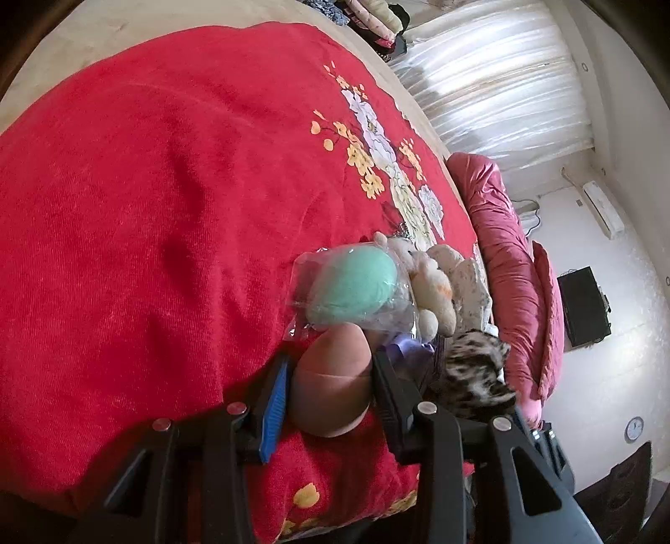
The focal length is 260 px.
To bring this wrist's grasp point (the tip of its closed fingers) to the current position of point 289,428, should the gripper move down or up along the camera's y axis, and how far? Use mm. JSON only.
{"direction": "down", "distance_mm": 30}

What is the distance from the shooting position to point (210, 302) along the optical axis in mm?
91

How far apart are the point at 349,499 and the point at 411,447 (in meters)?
0.11

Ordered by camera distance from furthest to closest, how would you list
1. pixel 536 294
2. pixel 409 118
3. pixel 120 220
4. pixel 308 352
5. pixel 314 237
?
1. pixel 536 294
2. pixel 409 118
3. pixel 314 237
4. pixel 308 352
5. pixel 120 220

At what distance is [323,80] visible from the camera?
25.1cm

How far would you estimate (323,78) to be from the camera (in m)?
0.25

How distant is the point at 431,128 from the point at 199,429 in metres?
1.67

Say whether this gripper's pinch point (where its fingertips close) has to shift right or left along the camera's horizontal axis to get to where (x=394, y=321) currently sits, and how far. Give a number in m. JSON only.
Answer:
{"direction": "right", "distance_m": 0.036}

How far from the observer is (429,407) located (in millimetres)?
75

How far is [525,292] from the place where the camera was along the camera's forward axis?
81.7 cm

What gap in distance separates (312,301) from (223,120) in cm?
11.9

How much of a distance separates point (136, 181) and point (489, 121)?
327.3 centimetres

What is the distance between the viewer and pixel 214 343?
0.09 meters

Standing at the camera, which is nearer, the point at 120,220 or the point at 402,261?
the point at 120,220

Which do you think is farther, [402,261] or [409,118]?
[409,118]

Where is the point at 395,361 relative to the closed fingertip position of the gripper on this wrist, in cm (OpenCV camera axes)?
(3.5, 0.4, 0.6)

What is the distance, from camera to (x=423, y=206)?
41.6cm

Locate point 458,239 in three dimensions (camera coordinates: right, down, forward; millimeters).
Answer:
(325, -137, 595)

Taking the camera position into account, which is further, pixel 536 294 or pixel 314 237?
pixel 536 294

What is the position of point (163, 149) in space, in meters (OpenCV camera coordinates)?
(-0.076, -0.064, 0.083)

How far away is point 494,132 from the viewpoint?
2109 millimetres

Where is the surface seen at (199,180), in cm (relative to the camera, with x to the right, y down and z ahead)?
(-6.0, -5.1, 9.7)

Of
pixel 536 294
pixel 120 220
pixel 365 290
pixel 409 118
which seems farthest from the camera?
pixel 536 294

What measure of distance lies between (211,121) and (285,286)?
0.10m

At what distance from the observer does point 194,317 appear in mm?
85

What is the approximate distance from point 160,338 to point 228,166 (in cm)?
8.9

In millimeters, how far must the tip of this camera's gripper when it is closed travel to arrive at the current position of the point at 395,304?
47
